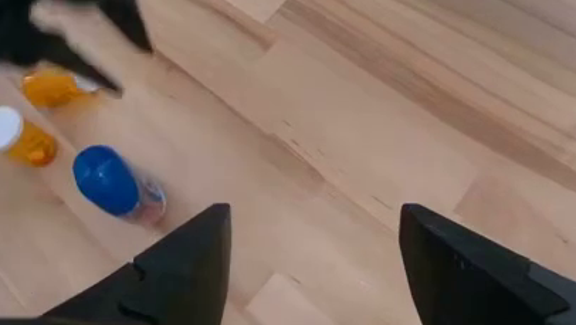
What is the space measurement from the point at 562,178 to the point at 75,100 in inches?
19.29

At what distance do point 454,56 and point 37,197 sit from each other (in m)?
0.447

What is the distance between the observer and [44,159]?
0.475m

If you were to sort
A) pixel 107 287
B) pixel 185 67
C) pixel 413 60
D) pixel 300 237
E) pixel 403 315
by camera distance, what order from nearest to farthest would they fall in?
pixel 107 287 → pixel 403 315 → pixel 300 237 → pixel 413 60 → pixel 185 67

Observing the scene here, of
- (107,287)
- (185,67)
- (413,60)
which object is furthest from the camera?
(185,67)

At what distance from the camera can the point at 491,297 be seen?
0.234 feet

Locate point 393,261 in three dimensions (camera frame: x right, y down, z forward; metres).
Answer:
(0.090, 0.084, 0.398)

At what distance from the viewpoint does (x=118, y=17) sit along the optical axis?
0.293 meters

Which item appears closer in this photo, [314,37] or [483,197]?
[483,197]

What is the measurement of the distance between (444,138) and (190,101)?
25.6 cm

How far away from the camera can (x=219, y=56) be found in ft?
1.618

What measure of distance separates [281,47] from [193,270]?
43.5 cm

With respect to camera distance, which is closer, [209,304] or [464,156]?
[209,304]

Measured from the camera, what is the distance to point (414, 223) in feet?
0.322

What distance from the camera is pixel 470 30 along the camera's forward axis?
1.506 feet

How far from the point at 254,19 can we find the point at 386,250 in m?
0.282

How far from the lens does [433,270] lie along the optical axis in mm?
90

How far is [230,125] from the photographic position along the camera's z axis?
1.521 feet

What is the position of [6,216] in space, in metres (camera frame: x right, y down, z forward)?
(-0.292, 0.056, 0.470)

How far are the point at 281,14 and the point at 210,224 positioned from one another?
443 millimetres

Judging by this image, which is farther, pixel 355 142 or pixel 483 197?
pixel 355 142

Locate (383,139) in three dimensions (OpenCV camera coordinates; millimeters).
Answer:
(90, -22, 435)

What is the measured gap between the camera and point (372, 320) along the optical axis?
1.266 feet
